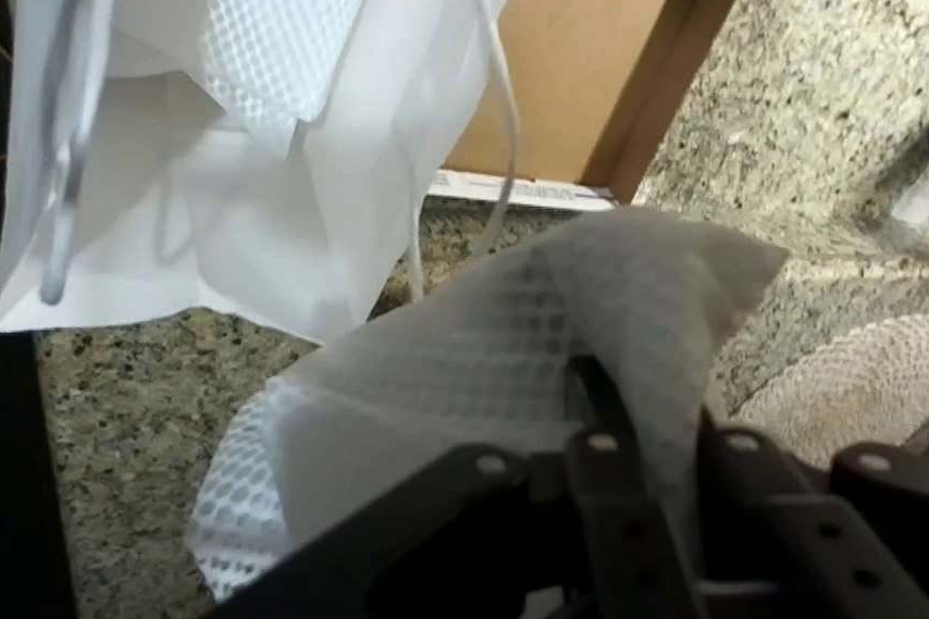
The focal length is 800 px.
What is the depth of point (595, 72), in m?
0.67
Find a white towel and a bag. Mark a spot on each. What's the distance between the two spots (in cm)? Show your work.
White towel: at (484, 345), depth ≈ 17.2 cm
Bag: at (243, 226), depth ≈ 36.9 cm
Difference across the image ≈ 12.4 cm
Depth difference = 36.9 - 17.2 = 19.7 cm
Total distance = sqrt(difference across the image^2 + depth difference^2) = sqrt(12.4^2 + 19.7^2) = 23.3 cm
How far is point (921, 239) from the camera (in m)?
0.93
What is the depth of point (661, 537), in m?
0.10
